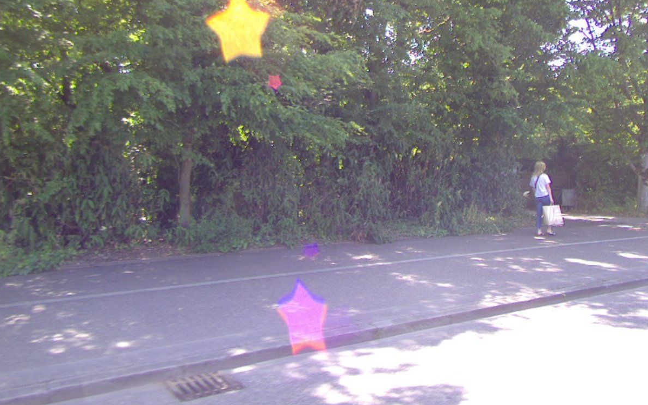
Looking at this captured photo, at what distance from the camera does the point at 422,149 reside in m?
14.5

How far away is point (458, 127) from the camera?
1570 cm

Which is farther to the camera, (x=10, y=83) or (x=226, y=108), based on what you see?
(x=226, y=108)

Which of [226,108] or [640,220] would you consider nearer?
[226,108]

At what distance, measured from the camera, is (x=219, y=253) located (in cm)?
922

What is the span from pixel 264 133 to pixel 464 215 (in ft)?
21.1

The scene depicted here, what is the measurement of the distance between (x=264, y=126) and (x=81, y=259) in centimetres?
345

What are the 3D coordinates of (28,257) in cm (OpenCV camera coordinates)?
(-437, 78, 772)

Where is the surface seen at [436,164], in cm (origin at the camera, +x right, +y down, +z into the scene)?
(321, -107, 1564)

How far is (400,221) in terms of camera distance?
12528 millimetres

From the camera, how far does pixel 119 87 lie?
7.06 m

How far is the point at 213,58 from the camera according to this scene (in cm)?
893

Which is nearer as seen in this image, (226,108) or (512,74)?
(226,108)

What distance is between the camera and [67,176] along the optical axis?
8915 mm

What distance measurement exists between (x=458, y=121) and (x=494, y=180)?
70.0 inches

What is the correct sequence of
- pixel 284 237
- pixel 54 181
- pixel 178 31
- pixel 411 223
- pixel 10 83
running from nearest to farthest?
pixel 10 83 < pixel 178 31 < pixel 54 181 < pixel 284 237 < pixel 411 223

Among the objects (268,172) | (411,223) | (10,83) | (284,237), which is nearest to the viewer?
(10,83)

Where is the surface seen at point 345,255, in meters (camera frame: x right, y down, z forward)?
(0.35, 0.86, 9.25)

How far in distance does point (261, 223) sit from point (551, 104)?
8.35 metres

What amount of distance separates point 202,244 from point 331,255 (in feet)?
7.28

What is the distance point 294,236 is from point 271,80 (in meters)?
3.17

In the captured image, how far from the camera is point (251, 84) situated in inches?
350

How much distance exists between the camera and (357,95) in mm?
13738
